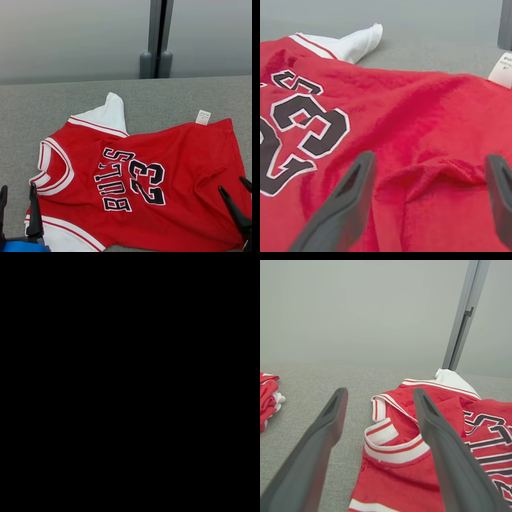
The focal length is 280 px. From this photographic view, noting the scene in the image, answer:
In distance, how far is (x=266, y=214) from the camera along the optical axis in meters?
0.174

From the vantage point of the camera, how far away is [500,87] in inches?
9.49

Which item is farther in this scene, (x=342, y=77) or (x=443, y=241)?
(x=342, y=77)

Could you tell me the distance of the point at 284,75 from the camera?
292 mm

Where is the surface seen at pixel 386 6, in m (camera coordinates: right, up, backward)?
(0.004, 0.301, -0.735)

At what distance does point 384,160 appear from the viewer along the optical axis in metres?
0.202

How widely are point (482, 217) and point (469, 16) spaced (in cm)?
57.6

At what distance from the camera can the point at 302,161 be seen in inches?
8.03

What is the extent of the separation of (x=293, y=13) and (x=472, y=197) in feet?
3.037

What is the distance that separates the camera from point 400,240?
152mm

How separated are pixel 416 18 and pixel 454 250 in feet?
2.150

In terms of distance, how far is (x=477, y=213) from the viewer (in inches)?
6.19

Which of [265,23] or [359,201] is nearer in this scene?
[359,201]

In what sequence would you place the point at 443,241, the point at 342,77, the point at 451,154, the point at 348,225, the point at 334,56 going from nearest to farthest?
the point at 348,225, the point at 443,241, the point at 451,154, the point at 342,77, the point at 334,56

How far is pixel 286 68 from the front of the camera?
301 mm

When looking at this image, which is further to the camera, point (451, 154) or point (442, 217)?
point (451, 154)

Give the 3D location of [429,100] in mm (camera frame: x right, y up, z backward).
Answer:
(36, 21, -232)

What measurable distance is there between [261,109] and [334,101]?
60mm

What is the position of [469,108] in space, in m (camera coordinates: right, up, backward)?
(0.069, 0.015, -0.227)

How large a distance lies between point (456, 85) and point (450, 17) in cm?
47.6

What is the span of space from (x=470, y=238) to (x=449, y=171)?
43 millimetres

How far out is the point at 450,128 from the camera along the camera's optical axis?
21.4 centimetres

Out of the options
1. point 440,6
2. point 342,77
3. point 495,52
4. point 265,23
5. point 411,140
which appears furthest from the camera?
point 440,6
